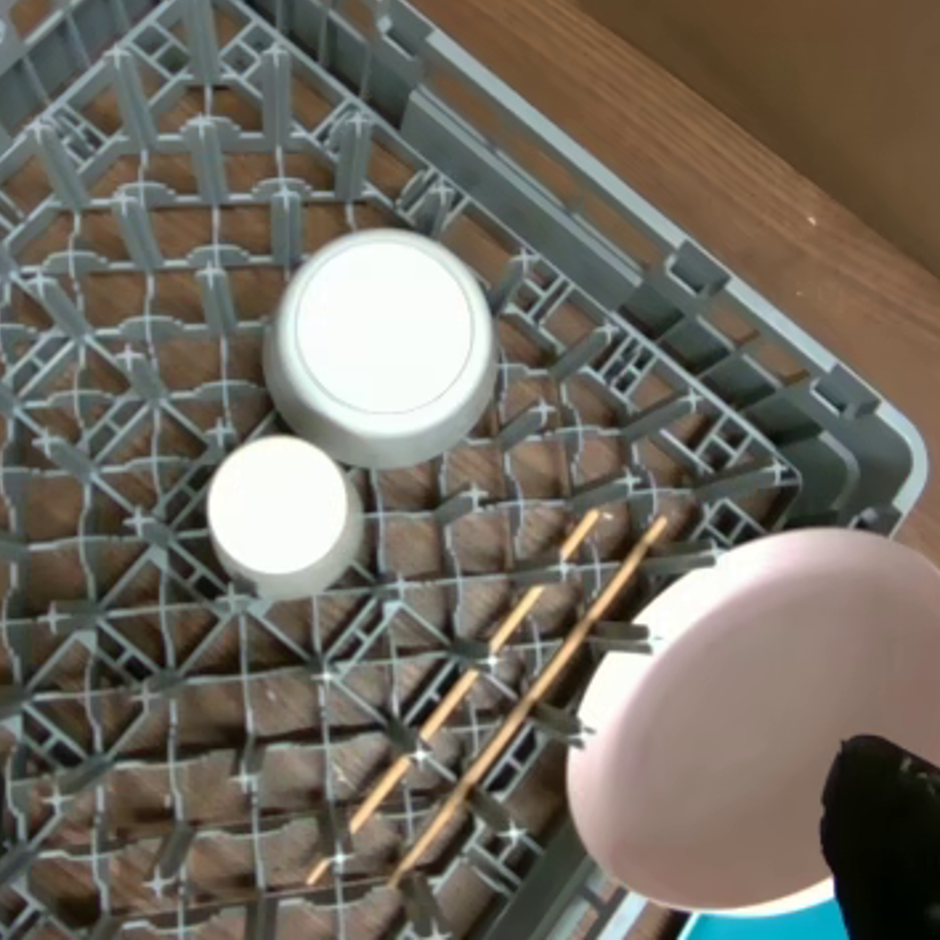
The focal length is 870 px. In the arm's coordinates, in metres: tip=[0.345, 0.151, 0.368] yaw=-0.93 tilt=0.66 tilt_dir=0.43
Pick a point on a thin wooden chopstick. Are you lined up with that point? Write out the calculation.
Thin wooden chopstick: pixel (588, 524)
Going straight down, the gripper lands at: (298, 658)
Gap right in the picture ≈ 0.153 m
Gap up in the picture ≈ 0.073 m
Picture right, in the arm's axes = (cos(yaw), sin(yaw)) = (cos(-0.93), sin(-0.93)) = (0.598, -0.802)
Picture up, in the arm's axes = (-sin(yaw), cos(yaw)) = (0.802, 0.598)
Move = gap right · picture right + gap up · picture up = 0.153 · (0.598, -0.802) + 0.073 · (0.802, 0.598) = (0.150, -0.079) m
New position = tip + move = (0.345, 0.151) + (0.150, -0.079) = (0.495, 0.072) m
Distance to move = √(0.150² + (-0.079)²) = 0.170 m
Lined up (within 0.02 m)? 0.170 ≥ 0.02, so no
